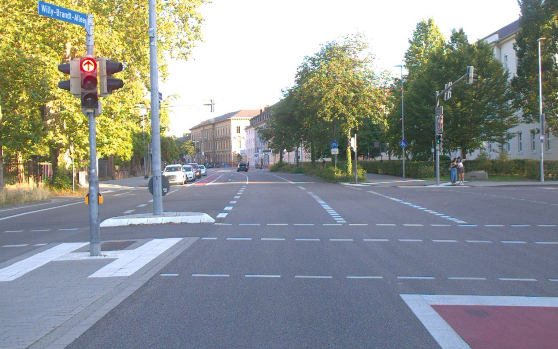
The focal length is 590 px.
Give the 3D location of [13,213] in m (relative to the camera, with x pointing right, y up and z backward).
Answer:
(-9.39, -1.32, -21.15)

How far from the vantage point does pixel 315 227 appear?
47.2ft

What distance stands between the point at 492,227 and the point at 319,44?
121 feet

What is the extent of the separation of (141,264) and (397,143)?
46.5m

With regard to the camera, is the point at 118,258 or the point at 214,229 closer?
the point at 118,258

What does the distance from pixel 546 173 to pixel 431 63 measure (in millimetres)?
12662

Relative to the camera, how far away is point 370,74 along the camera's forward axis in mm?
41432

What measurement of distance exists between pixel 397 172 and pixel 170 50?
863 inches

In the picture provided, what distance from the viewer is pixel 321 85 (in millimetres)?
42149

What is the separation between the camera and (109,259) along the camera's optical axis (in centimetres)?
963

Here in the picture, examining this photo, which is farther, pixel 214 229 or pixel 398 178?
pixel 398 178

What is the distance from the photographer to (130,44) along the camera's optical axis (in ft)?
127

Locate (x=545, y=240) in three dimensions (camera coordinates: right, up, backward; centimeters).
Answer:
(549, -129, -1214)

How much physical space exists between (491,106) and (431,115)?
462 centimetres

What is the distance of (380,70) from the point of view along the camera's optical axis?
41.7 metres

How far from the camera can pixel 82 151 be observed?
3738 cm

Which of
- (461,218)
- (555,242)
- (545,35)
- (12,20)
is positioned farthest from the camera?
(545,35)

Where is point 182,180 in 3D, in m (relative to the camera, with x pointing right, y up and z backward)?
(-7.94, -0.44, -49.00)

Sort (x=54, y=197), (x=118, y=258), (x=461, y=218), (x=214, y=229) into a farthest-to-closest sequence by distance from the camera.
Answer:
(x=54, y=197) → (x=461, y=218) → (x=214, y=229) → (x=118, y=258)

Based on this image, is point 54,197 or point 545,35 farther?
point 545,35

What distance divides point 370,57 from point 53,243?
35459mm

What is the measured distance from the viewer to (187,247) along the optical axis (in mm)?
10971

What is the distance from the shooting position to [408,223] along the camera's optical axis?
15379mm
